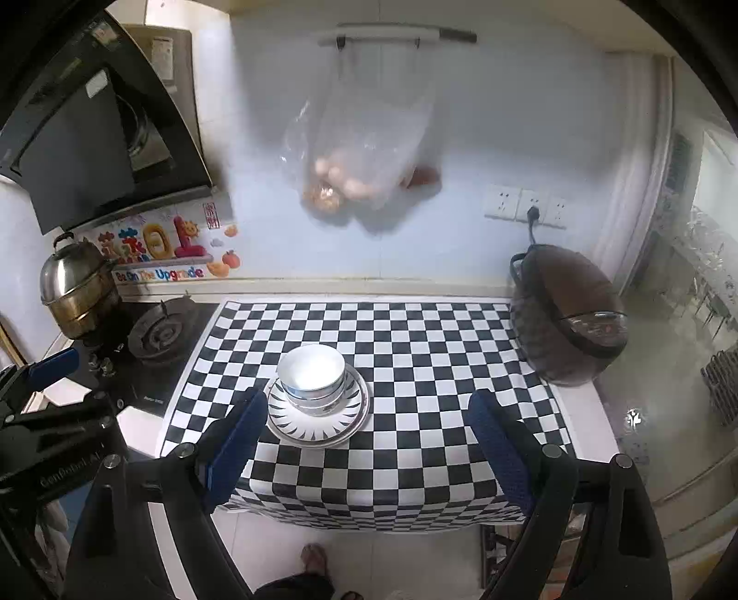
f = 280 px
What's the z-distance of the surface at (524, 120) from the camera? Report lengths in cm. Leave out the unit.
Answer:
47.4
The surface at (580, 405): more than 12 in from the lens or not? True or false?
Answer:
true
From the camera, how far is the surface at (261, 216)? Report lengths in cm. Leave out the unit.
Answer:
68.5
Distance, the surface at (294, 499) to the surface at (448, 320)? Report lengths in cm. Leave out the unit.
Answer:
56.6
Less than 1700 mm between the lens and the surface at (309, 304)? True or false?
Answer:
true
